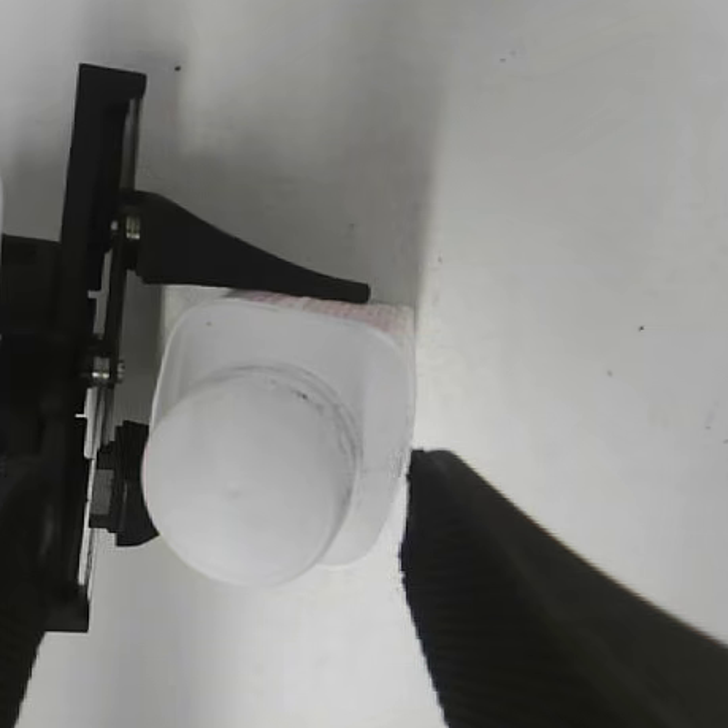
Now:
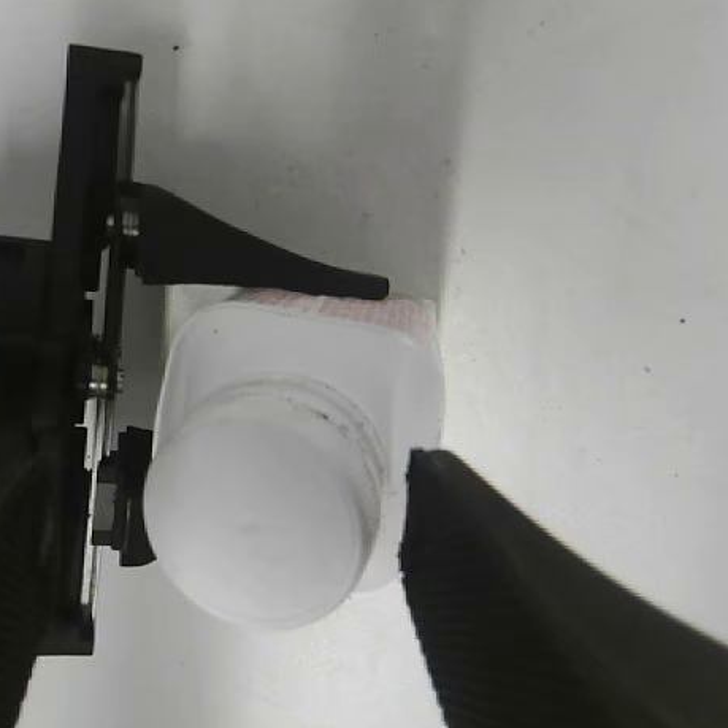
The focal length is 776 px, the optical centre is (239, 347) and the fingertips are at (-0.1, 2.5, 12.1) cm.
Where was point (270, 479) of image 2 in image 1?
[256, 449]
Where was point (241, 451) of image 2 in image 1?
[231, 423]
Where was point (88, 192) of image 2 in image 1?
[94, 199]
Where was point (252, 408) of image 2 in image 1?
[242, 387]
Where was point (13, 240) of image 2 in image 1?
[26, 240]
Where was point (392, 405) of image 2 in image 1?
[366, 389]
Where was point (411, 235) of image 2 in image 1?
[391, 244]
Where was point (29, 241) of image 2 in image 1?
[40, 242]
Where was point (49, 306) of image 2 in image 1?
[58, 301]
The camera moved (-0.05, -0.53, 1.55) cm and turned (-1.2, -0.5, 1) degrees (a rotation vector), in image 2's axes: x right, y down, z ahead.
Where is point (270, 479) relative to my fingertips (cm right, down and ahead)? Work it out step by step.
Same point in image 1: (256, 449)
Lens distortion: small
With the camera's turn undone = (256, 449) rotated by (1.2, 0.5, -1) degrees = (264, 432)
Parallax in y = 432 − 479 = -47 px
Pixels from centre = 432 − 347 = 85 px
Depth = (focal length × move down − pixels from centre × move ahead) / parallax = (776 × (-0.53) − 85 × 1.55) / (-47) = (-411.28 − 131.75) / (-47) = -543.03 / (-47) = 11.6 cm
Right of the camera = (x − centre x) × depth / focal length = (270 − 239) × 11.6 / 776 = 0.5 cm
Down from the camera = (y − centre y) × depth / focal length = (479 − 347) × 11.6 / 776 = 2.0 cm
From the fingertips = (right, down, depth) − fingertips = (0.5, 2.0, 11.6) − (-0.1, 2.5, 12.1) = (0.6, -0.5, -0.5) cm
Between the fingers? yes
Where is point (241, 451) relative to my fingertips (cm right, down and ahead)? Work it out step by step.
Same point in image 1: (231, 423)
Lens distortion: small
With the camera's turn undone = (231, 423) rotated by (1.2, 0.5, -1) degrees = (239, 407)
Parallax in y = 407 − 451 = -44 px
Pixels from centre = 407 − 347 = 60 px
Depth = (focal length × move down − pixels from centre × move ahead) / parallax = (776 × (-0.53) − 60 × 1.55) / (-44) = (-411.28 − 93) / (-44) = -504.28 / (-44) = 11.5 cm
Right of the camera = (x − centre x) × depth / focal length = (241 − 239) × 11.5 / 776 = 0.0 cm
Down from the camera = (y − centre y) × depth / focal length = (451 − 347) × 11.5 / 776 = 1.5 cm
From the fingertips = (right, down, depth) − fingertips = (0.0, 1.5, 11.5) − (-0.1, 2.5, 12.1) = (0.1, -1.0, -0.6) cm
Between the fingers? maybe
